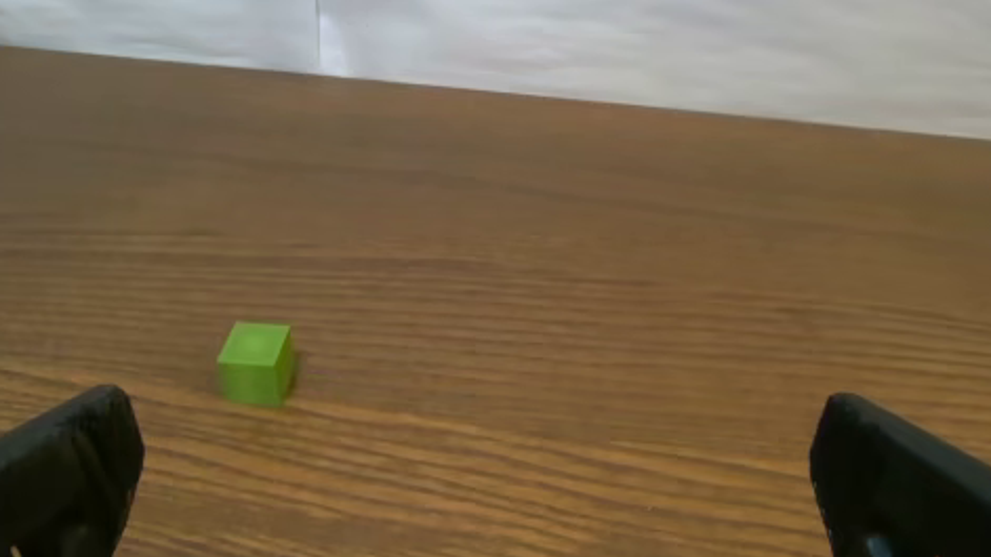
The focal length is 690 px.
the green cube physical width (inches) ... 1.4
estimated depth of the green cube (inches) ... 12.0
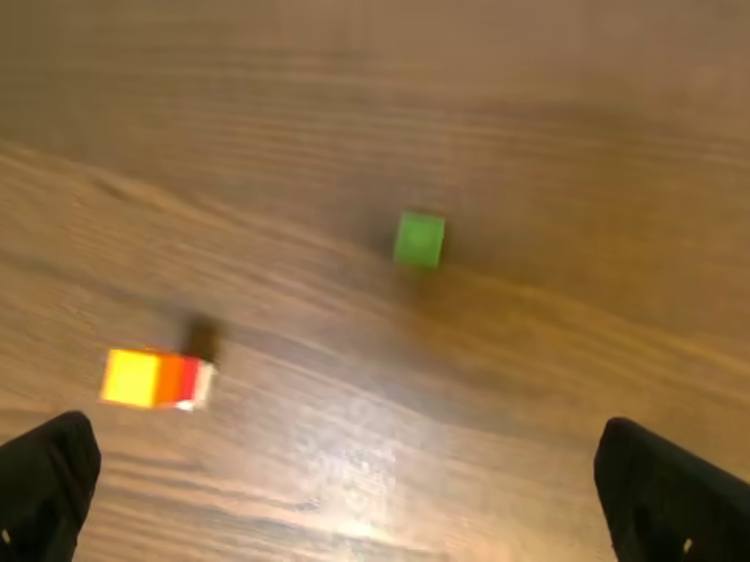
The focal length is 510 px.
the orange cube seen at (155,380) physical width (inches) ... 1.2
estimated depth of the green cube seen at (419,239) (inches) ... 13.1
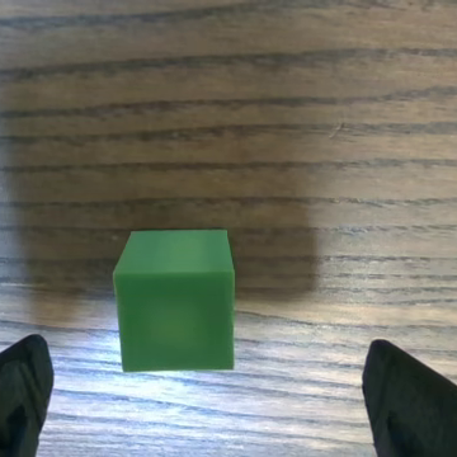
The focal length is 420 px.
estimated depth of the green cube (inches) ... 3.5
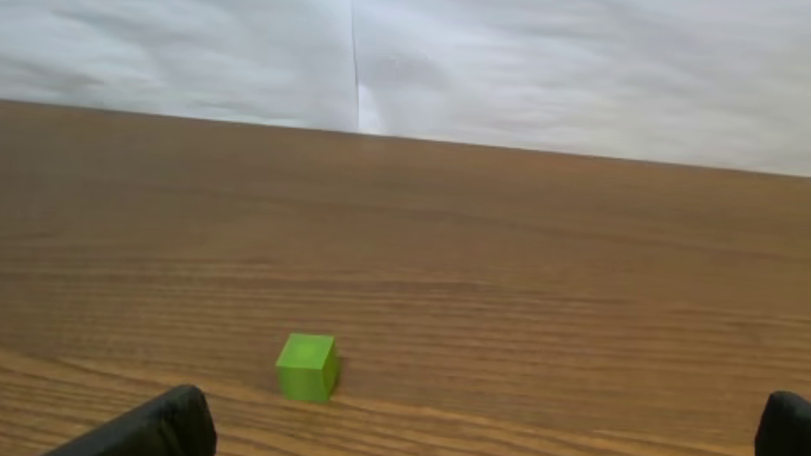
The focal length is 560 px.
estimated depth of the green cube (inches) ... 12.0
